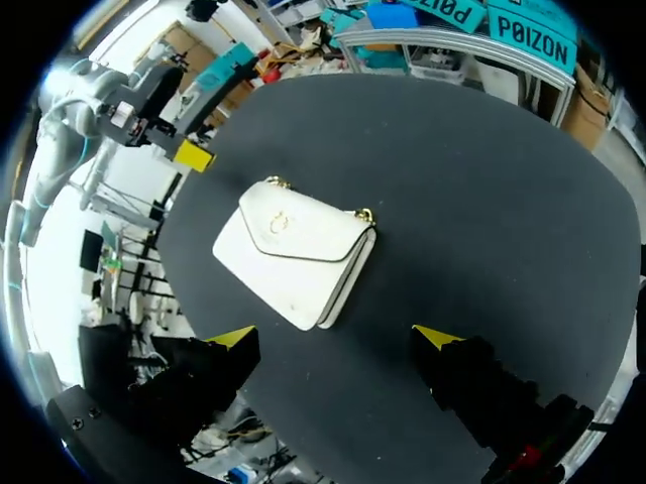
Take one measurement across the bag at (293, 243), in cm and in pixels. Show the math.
Actual size ≈ 13.1 cm
Opposite edges: (265, 302), (315, 201)
Apparent size = √((315 − 265)² + (302 − 201)²) = 113 px
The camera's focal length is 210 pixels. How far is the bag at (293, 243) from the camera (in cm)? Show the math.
Distance from the camera = focal length × actual size / apparent size = 210 × 13.1 / 113 = 24.3 cm
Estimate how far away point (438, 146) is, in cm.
25.9
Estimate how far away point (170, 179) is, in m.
2.266
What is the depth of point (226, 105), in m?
2.203
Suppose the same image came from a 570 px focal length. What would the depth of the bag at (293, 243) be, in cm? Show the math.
Distance from the camera = focal length × actual size / apparent size = 570 × 13.1 / 113 = 66.1 cm
